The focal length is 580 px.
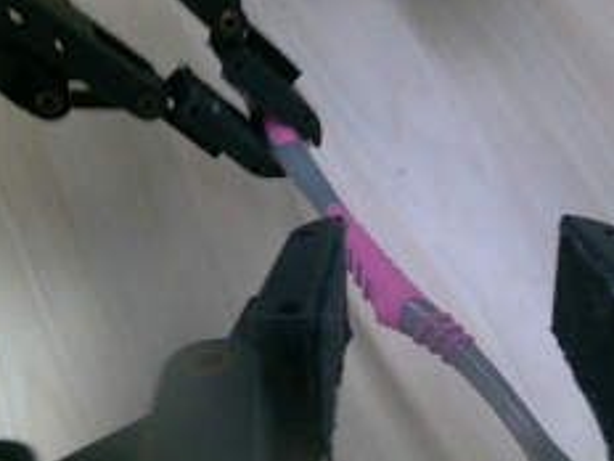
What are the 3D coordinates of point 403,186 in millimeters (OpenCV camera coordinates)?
(38, -17, 223)

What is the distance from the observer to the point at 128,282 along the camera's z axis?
0.240 m

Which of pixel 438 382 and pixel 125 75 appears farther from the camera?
pixel 438 382

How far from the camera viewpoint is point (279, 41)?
0.254 metres

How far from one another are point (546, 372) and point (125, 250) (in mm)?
169

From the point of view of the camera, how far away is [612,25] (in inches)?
8.60

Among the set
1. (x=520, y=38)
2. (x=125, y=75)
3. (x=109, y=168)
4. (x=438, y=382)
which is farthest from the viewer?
(x=109, y=168)

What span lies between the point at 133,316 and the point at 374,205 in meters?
0.103

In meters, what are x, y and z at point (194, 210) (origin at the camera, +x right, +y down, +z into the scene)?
(-0.044, -0.008, 0.242)

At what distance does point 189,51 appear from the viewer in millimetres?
263

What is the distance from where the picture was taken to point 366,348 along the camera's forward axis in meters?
0.211

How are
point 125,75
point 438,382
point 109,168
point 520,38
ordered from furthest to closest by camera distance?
1. point 109,168
2. point 520,38
3. point 438,382
4. point 125,75

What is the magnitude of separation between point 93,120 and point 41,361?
0.102 metres

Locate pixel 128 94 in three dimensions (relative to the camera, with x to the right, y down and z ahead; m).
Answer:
(-0.044, -0.034, 0.153)

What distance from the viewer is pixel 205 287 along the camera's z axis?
232 millimetres

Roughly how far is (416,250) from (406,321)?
9.7 cm

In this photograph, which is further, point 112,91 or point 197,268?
point 197,268

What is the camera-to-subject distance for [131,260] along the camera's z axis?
24.2 cm

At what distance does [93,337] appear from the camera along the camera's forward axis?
0.778ft

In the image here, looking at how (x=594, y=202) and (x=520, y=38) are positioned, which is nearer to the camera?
(x=594, y=202)

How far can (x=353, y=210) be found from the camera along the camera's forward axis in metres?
0.226

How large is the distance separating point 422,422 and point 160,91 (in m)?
0.137

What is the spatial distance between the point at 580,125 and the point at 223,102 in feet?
0.449
